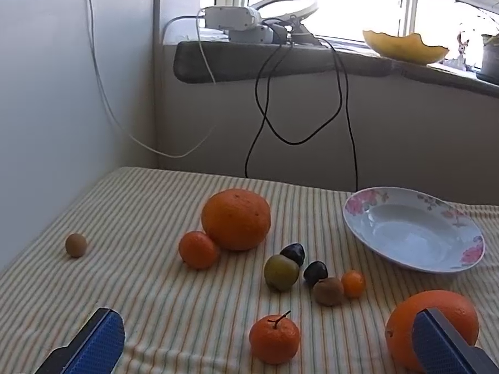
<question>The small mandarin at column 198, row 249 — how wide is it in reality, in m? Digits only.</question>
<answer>0.041</answer>
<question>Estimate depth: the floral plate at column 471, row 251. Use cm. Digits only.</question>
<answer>33.3</answer>
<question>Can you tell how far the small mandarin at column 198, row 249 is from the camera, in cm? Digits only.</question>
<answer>31.7</answer>
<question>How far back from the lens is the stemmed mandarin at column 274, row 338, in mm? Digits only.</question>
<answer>224</answer>
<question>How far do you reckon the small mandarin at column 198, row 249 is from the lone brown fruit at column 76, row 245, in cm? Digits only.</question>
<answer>13.5</answer>
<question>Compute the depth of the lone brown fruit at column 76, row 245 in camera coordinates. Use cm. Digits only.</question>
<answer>31.8</answer>
